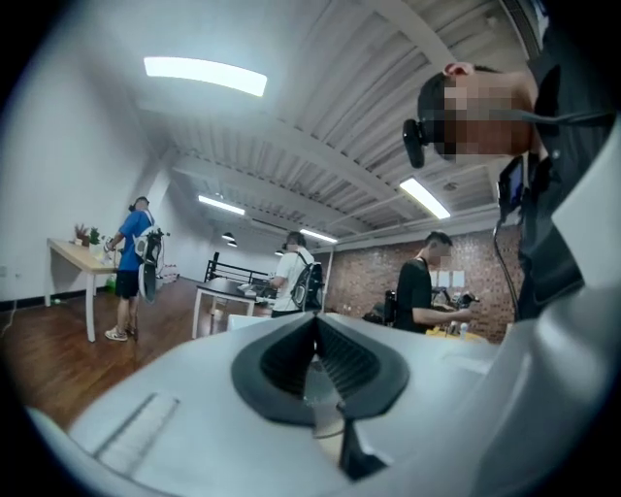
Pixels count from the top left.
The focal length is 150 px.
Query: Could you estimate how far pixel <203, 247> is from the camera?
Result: Pixel <203, 247> sits about 175.7 in away.
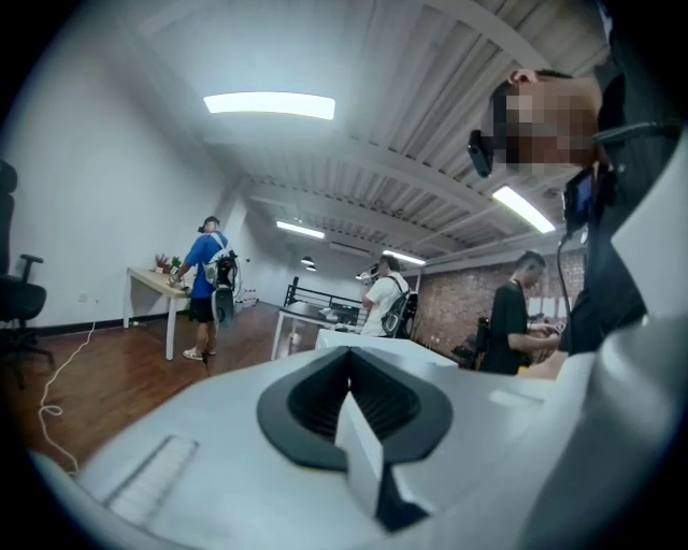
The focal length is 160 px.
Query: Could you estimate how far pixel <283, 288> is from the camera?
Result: Pixel <283, 288> sits about 184.1 in away.
